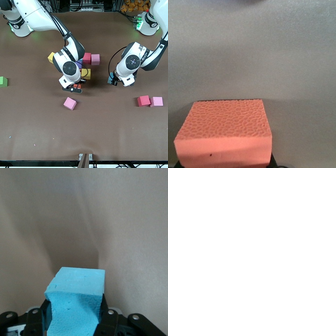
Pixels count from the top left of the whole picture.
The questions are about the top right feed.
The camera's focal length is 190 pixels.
The depth of the orange block at column 223, row 147 is 11.4 cm.
Seen from the camera, the spot at column 231, row 74 lies at a depth of 16.2 cm.
From the viewpoint of this photo, the spot at column 178, row 19 is 14.8 cm away.
